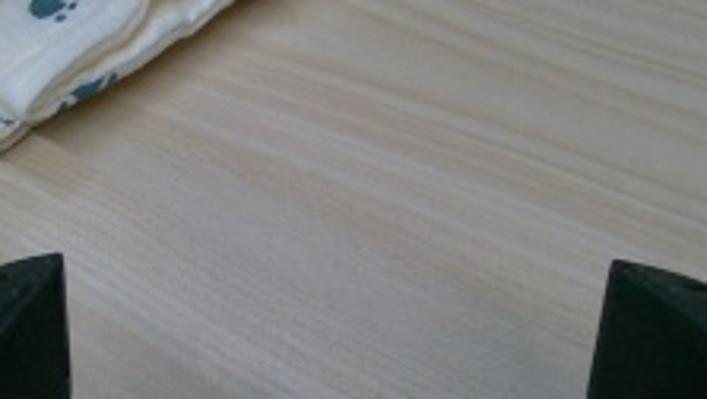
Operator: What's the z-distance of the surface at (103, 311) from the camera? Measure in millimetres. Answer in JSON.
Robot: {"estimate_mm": 140}
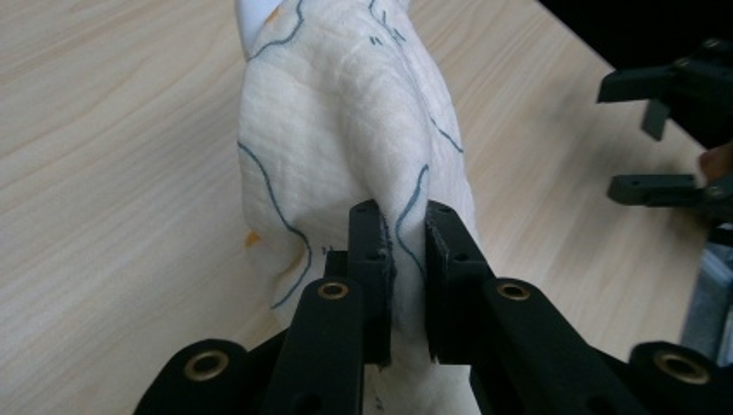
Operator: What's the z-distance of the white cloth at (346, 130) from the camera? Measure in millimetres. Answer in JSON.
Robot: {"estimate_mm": 101}
